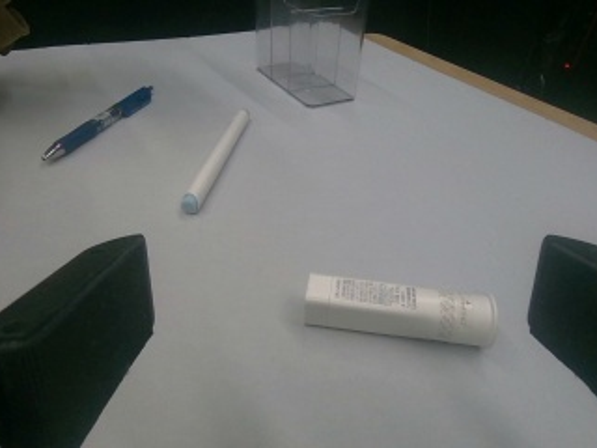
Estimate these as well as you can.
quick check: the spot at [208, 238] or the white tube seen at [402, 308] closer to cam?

the white tube seen at [402, 308]

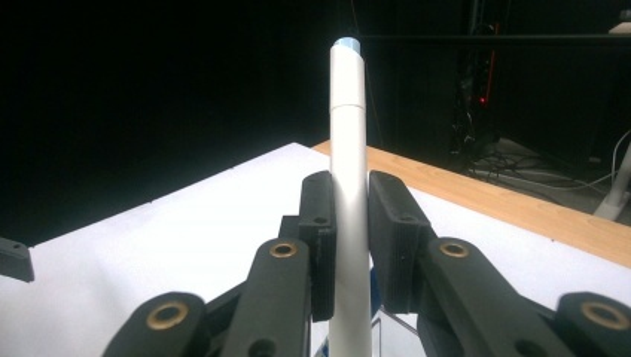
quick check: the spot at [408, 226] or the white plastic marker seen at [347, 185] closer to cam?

the spot at [408, 226]

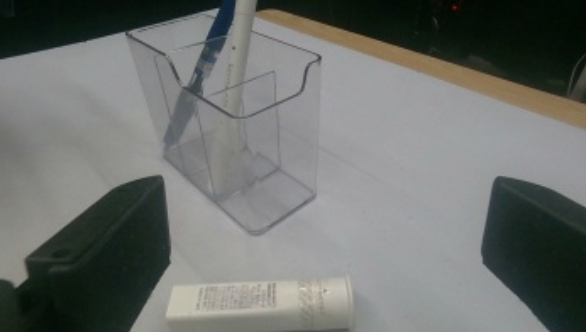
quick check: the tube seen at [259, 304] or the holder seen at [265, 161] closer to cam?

the tube

